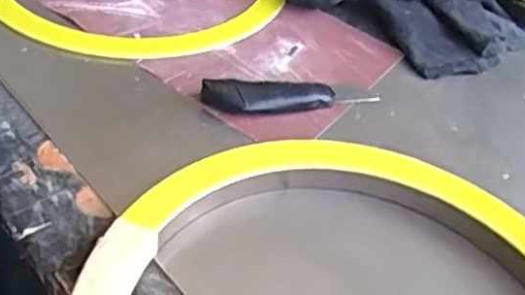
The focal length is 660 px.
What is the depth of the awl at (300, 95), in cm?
37.5
